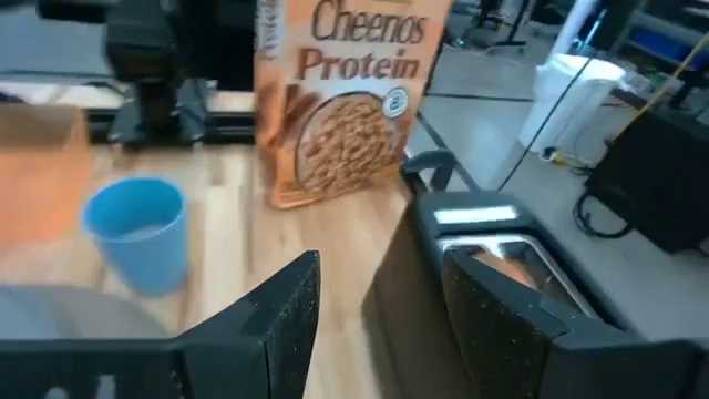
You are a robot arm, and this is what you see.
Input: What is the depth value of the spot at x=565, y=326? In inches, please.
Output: 2.4 inches.
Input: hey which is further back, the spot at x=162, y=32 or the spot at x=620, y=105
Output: The spot at x=620, y=105.
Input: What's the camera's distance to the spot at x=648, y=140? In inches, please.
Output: 72.5 inches.
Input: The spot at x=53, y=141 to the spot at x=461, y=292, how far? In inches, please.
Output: 22.3 inches.
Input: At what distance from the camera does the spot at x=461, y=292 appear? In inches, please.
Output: 3.6 inches.
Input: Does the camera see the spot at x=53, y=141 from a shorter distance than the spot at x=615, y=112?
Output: Yes.
